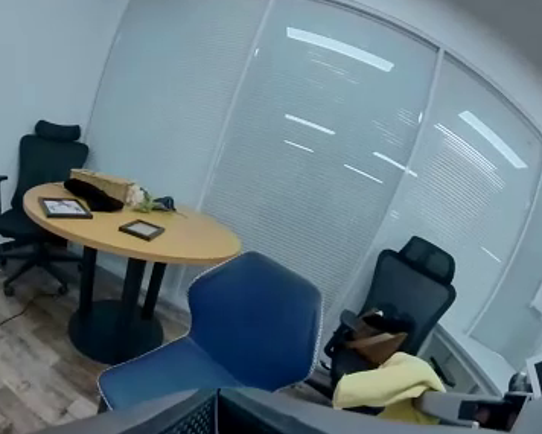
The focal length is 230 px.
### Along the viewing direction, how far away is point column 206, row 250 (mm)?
757 mm.

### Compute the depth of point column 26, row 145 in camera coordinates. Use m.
1.036 m.

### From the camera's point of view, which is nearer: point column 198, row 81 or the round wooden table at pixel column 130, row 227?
The round wooden table at pixel column 130, row 227.

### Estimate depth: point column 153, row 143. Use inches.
54.5 in.

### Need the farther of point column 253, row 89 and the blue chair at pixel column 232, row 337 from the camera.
Point column 253, row 89.

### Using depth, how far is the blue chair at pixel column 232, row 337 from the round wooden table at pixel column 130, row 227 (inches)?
18.9 in.

